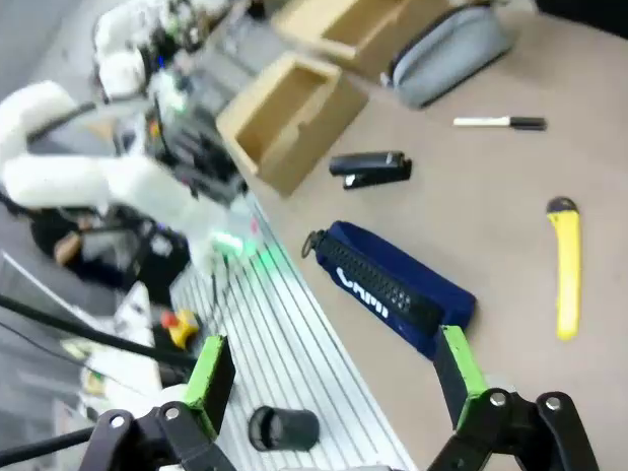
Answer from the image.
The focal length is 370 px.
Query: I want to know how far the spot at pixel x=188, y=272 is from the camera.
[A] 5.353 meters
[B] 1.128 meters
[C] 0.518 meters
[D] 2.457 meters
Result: B
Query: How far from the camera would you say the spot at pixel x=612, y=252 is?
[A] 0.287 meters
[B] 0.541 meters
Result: A
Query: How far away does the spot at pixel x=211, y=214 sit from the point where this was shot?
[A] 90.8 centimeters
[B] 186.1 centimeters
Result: A
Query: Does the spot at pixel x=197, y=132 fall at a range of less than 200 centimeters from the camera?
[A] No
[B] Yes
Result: A
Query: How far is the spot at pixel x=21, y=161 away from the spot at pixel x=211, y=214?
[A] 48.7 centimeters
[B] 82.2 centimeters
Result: A
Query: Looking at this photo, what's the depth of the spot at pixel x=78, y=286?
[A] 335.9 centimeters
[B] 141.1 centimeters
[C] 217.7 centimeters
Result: A
